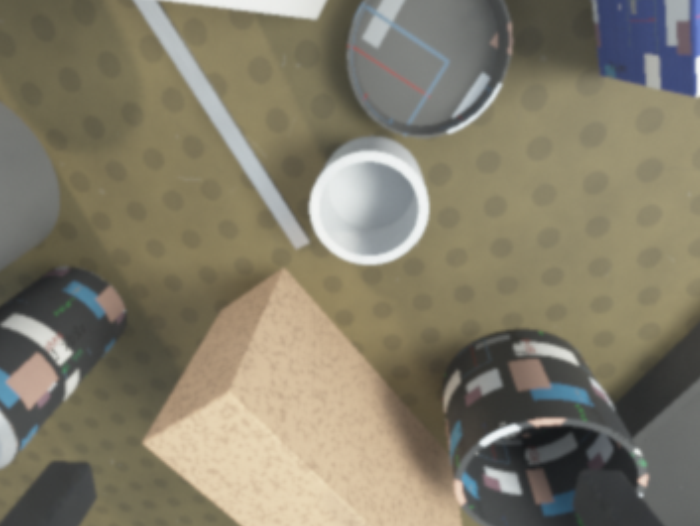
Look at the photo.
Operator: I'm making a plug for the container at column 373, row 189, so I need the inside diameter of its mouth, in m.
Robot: About 0.051 meters
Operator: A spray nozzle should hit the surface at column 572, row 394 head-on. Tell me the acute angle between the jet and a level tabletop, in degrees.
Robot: About 0°
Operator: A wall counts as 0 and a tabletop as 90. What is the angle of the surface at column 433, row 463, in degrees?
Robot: About 0°
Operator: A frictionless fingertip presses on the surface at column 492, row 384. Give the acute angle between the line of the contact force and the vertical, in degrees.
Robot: About 90°
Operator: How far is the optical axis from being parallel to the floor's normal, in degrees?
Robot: About 26°
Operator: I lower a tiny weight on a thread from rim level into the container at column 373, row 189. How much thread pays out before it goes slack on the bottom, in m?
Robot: About 0.037 meters
